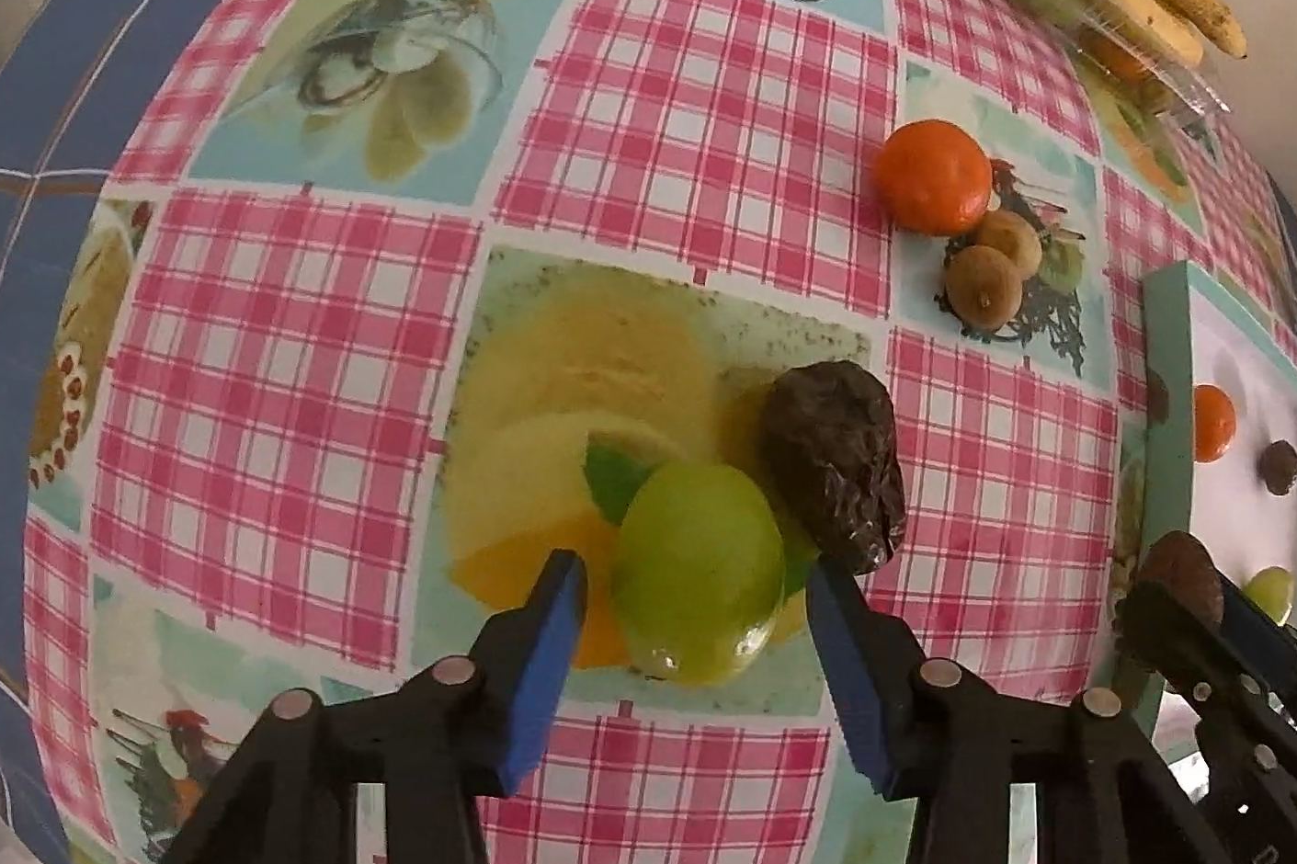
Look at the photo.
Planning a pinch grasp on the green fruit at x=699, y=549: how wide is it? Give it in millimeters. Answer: Roughly 36 millimeters.
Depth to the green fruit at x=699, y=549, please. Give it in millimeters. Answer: Around 111 millimeters.
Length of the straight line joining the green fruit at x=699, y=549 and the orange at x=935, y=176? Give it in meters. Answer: The distance is about 0.127 meters.
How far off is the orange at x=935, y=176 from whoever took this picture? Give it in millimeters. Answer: The camera is 147 millimeters from the orange at x=935, y=176.
